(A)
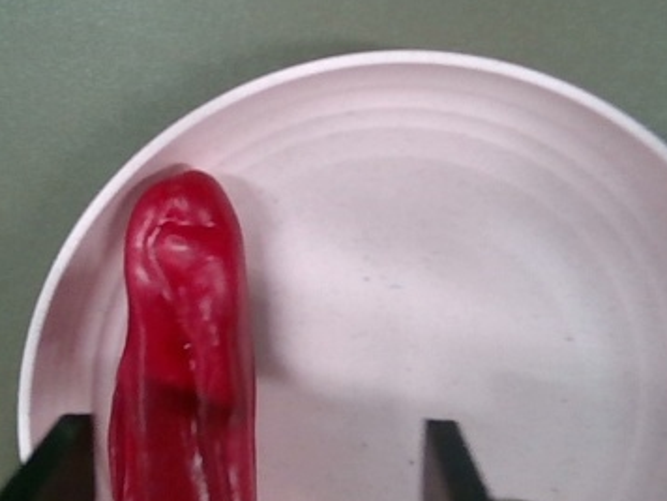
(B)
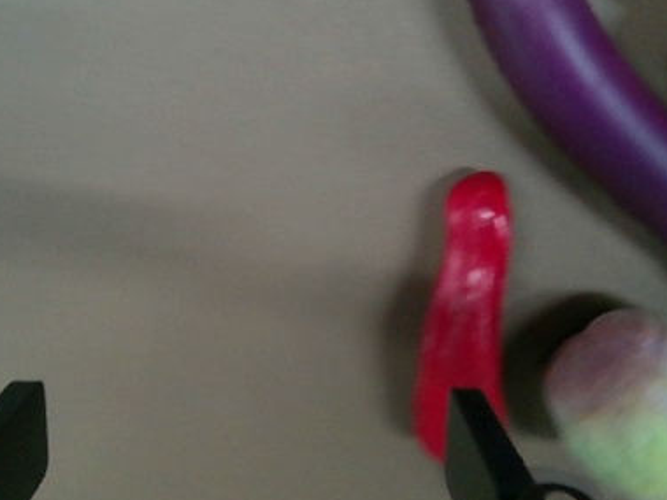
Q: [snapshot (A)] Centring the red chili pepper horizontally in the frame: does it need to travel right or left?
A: Right.
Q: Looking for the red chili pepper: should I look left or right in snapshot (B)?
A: Right.
